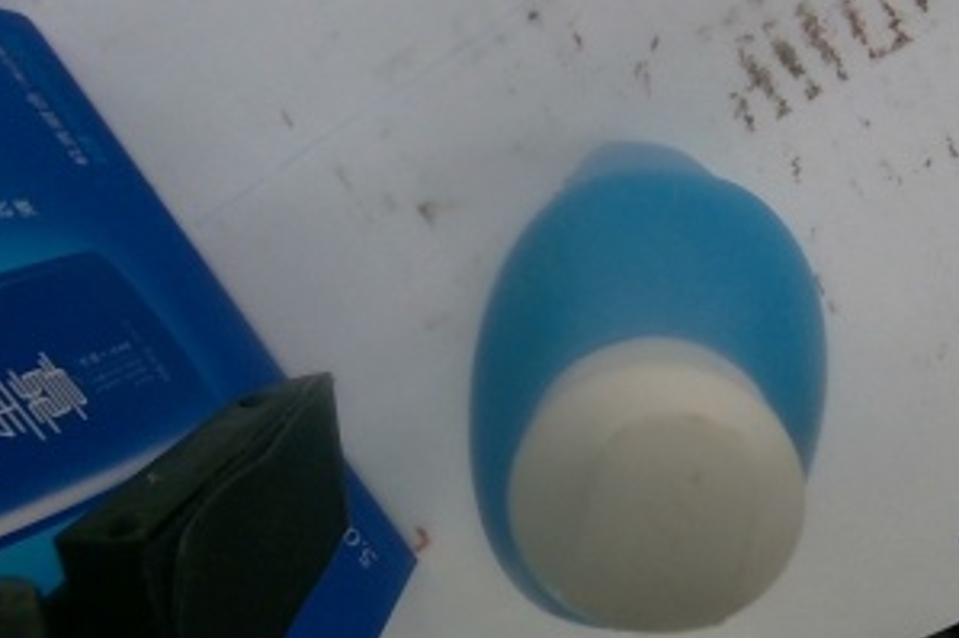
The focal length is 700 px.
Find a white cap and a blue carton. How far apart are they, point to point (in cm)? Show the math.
White cap: at (655, 485), depth: about 6.9 cm
Blue carton: at (81, 341), depth: about 19.2 cm
Offset in the image plane: about 14.8 cm
Depth offset = 19.2 - 6.9 = 12.3 cm
Distance = sqrt(offset in the image plane^2 + depth offset^2) = sqrt(14.8^2 + 12.3^2) = 19.2 cm
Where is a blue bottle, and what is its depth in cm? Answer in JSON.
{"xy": [646, 386], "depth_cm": 7.1}
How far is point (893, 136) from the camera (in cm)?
24.0
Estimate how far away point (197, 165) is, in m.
0.252
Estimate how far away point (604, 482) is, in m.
0.070
